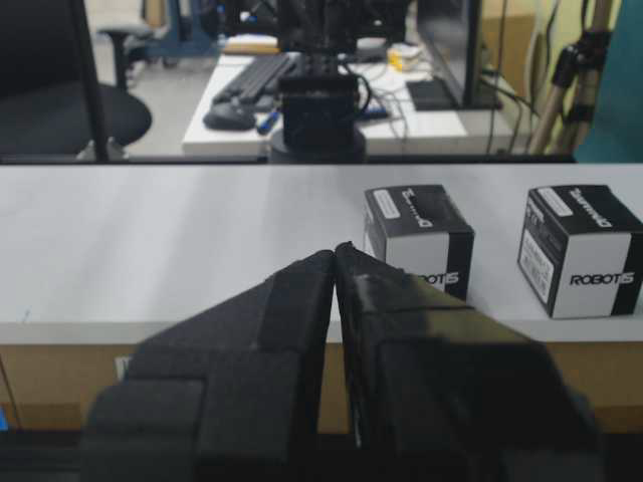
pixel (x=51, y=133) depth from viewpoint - 1363 mm.
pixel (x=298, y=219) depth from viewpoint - 464 mm.
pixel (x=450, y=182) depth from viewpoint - 515 mm.
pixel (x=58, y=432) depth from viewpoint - 422 mm.
